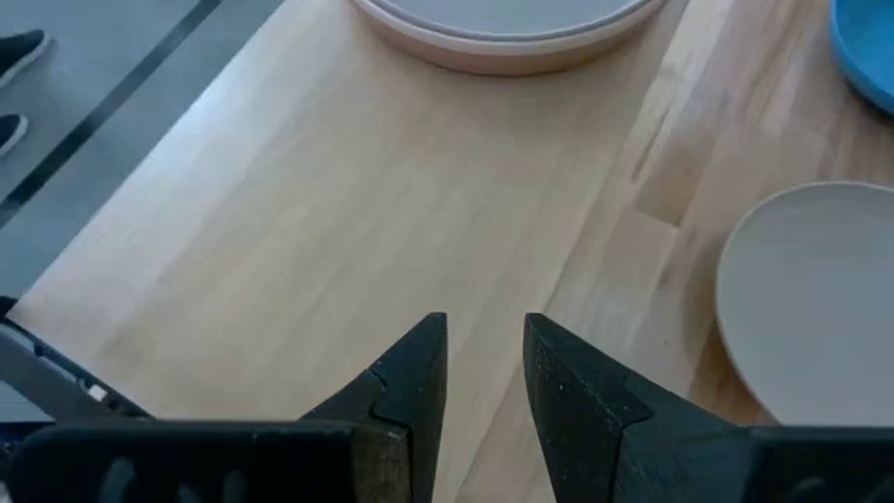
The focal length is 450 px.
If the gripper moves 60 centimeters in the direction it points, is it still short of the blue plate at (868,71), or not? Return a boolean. False
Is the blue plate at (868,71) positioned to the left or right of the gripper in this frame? Right
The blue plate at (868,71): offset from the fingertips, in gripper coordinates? Right: 32.0 centimeters, up: 7.1 centimeters and forward: 28.7 centimeters
